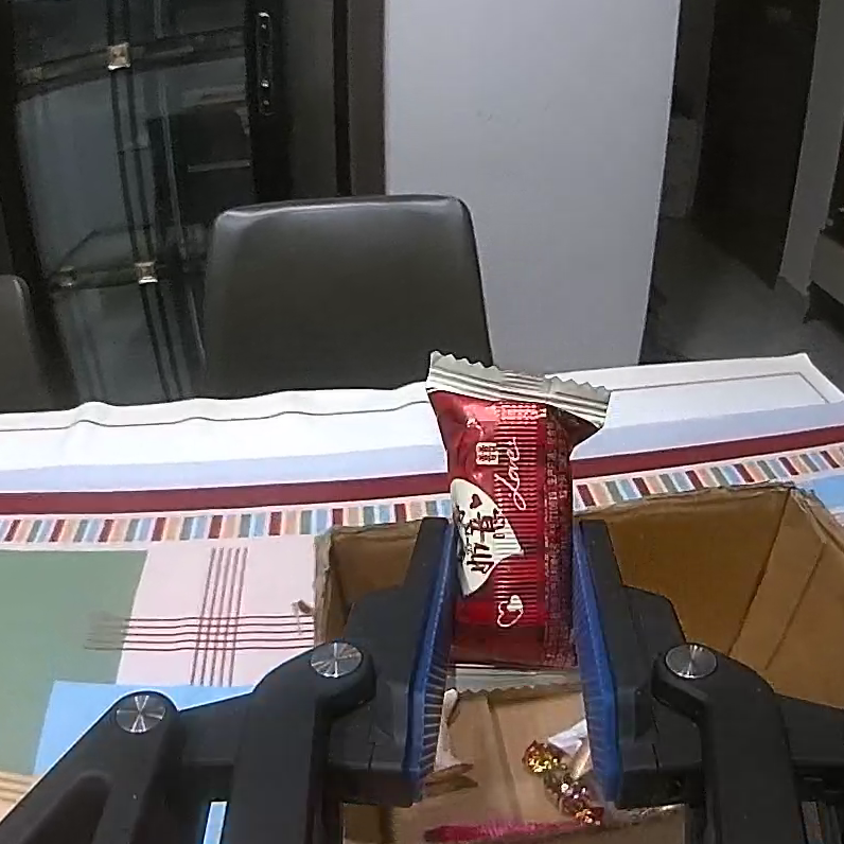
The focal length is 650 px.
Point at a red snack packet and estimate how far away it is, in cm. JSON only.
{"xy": [515, 512], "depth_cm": 11.3}
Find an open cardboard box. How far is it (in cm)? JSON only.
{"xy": [786, 586], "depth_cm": 31.3}
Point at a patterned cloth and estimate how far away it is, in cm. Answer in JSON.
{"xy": [22, 608], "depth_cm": 36.0}
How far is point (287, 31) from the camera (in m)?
1.143
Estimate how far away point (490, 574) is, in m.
0.110
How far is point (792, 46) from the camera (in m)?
2.433
